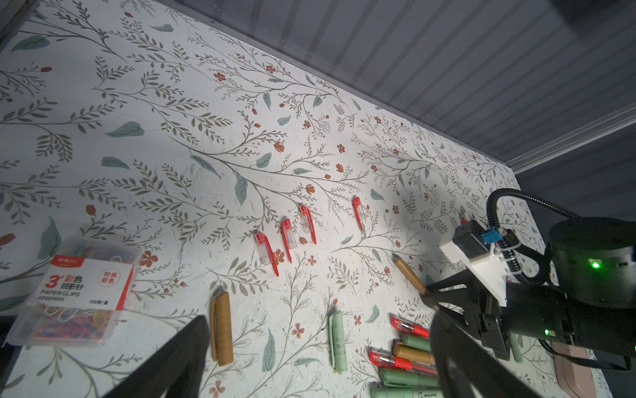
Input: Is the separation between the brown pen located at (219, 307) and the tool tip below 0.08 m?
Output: No
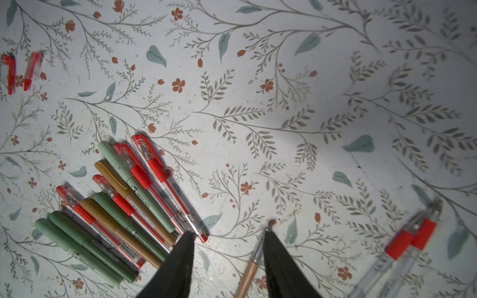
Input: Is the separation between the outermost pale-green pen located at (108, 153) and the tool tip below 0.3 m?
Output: Yes
